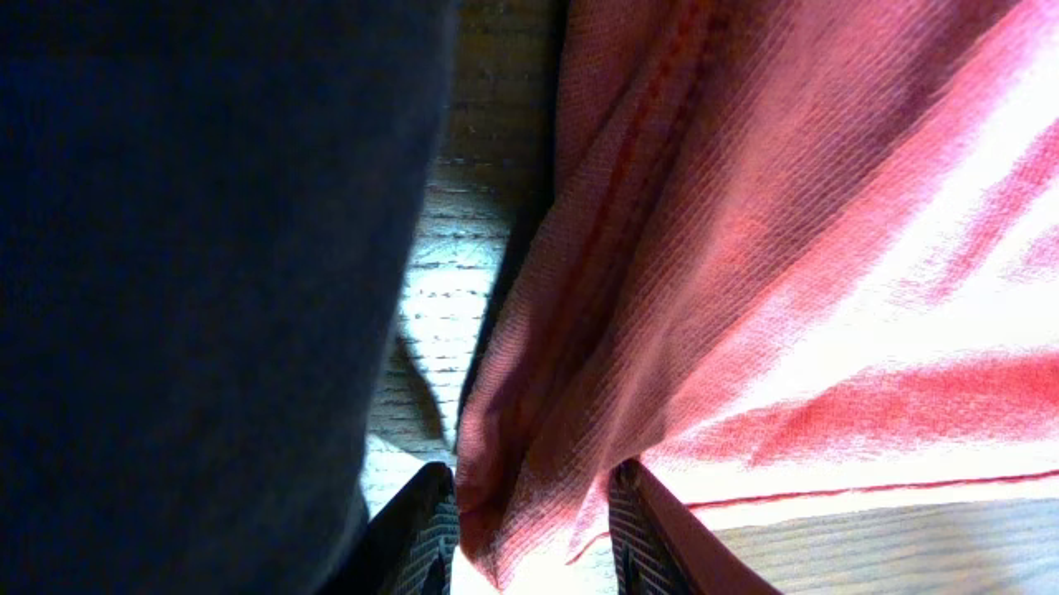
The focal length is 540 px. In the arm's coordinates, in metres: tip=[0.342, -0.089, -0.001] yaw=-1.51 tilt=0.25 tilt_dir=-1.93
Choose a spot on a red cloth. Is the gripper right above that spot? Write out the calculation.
Red cloth: pixel (778, 329)
Spot straight below the gripper: (523, 469)
Gap right in the picture ≈ 0.049 m
Gap up in the picture ≈ 0.022 m
Picture right, in the arm's axes = (cos(yaw), sin(yaw)) = (cos(-1.51), sin(-1.51)) = (0.061, -0.998)
Picture up, in the arm's axes = (-sin(yaw), cos(yaw)) = (0.998, 0.061)
Move = gap right × picture right + gap up × picture up = 0.049 × (0.061, -0.998) + 0.022 × (0.998, 0.061) = (0.025, -0.048) m
Target = tip + move = (0.342, -0.089) + (0.025, -0.048) = (0.367, -0.137) m
Length of the move = √(0.025² + (-0.048)²) = 0.054 m
Lined up (within 0.02 m)? 0.054 ≥ 0.02, so no
